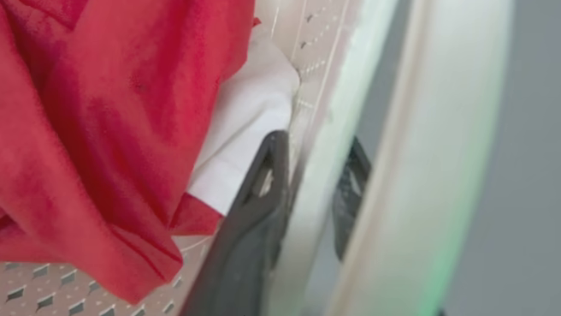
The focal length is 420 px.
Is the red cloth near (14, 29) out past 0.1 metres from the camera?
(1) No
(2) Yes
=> 2
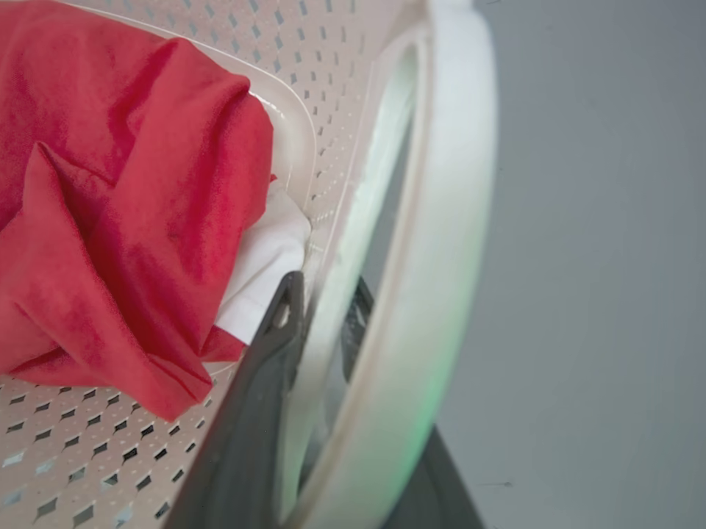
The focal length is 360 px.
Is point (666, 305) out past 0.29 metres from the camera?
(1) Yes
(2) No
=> 1
